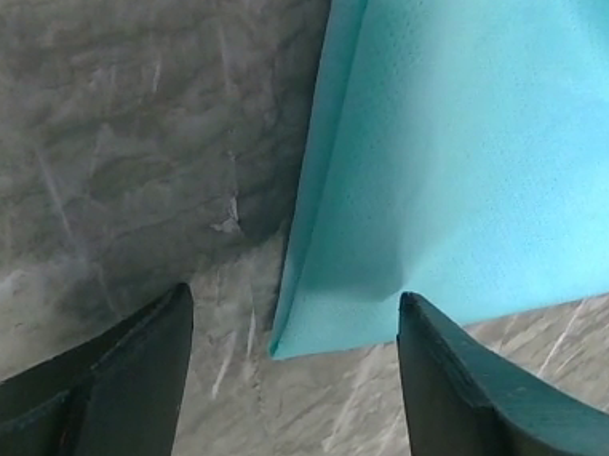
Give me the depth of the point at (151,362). about 0.117 m
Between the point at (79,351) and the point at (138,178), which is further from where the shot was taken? the point at (138,178)
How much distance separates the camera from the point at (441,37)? about 0.135 m
